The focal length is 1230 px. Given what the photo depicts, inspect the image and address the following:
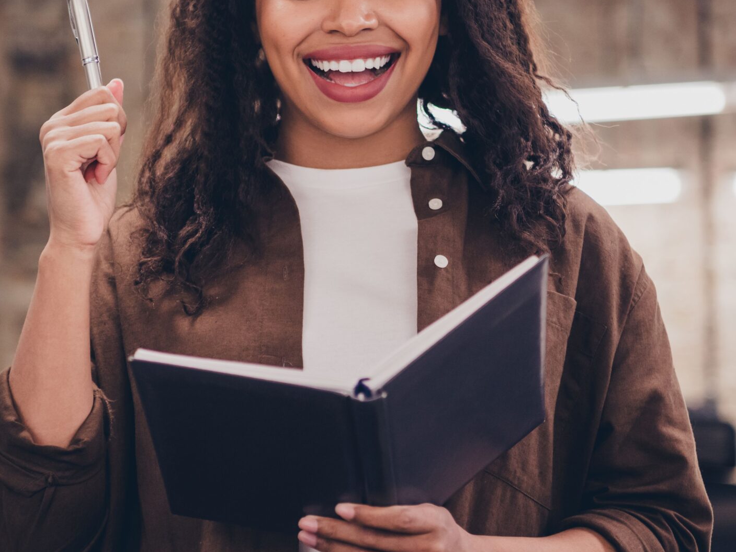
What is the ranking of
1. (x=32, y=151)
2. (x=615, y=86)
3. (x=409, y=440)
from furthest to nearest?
(x=32, y=151) > (x=615, y=86) > (x=409, y=440)

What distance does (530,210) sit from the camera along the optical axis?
1.23 meters

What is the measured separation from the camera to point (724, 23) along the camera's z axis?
295 inches

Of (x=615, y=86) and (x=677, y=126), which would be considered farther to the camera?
(x=677, y=126)

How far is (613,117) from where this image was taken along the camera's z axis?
19.3ft

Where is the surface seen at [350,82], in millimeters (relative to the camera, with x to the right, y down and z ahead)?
(-18, -191, 1219)

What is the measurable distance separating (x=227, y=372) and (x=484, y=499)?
1.05 feet

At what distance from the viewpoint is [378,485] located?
0.99 m

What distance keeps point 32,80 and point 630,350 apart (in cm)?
662

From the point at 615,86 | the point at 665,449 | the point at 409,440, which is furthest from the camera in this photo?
the point at 615,86

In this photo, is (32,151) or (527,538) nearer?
(527,538)

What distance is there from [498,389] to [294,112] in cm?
42

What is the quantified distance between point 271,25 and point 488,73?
23 cm

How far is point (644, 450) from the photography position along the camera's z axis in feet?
3.89

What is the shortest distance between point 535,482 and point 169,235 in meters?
0.43

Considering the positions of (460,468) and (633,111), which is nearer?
(460,468)

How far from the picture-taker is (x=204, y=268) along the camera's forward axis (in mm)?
1217

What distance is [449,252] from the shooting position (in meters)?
1.21

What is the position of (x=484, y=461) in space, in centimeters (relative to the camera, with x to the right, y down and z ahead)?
(10, 16, 109)

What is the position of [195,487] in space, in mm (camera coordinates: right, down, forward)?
(-149, 183, 1068)

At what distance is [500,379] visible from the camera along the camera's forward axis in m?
1.05

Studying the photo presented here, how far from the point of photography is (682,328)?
7.45 metres

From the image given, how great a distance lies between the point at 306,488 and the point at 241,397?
0.33 feet
